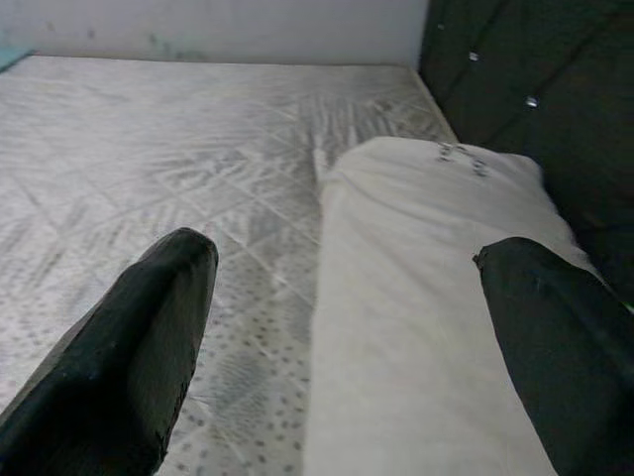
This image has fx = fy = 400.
- Depth reading at the point at (430,76)? Report lengths in mm.
- 1131 millimetres.
- How far does the point at (34,146) sit from the point at (572,175)? Report lengths in mm.
- 1013 millimetres.
- Checking: how far is the point at (293,283) from the point at (137,316)? Report lengths in mm.
- 532 millimetres.
- Give the depth of the point at (34,146) relative to the camera. Report lengths in mm.
- 865 millimetres.
- Pick the nearer of the point at (544,119) and the point at (483,442).
- The point at (483,442).
- Tell me the distance from the viewpoint to the point at (293,283). Report lengths in mm.
- 593 millimetres.
